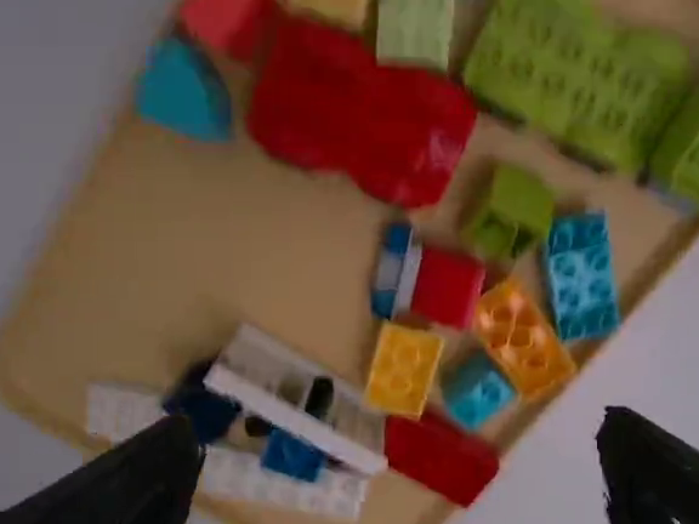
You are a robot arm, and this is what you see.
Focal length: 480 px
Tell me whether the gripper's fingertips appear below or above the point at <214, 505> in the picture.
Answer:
Above
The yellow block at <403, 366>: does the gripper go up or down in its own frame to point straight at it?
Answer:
Down
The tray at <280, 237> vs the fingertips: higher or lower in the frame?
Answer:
Higher
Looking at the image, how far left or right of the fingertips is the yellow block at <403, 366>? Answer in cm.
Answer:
Right 0.2 cm
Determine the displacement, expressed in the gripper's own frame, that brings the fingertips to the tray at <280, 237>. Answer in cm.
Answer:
Left 6.2 cm; down 2.3 cm; forward 15.8 cm
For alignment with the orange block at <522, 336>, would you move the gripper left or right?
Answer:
Right
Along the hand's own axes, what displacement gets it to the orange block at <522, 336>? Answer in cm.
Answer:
Right 6.3 cm; down 6.8 cm; forward 13.2 cm
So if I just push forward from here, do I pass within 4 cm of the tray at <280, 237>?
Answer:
Nope
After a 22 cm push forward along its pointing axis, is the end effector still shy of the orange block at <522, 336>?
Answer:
Nope
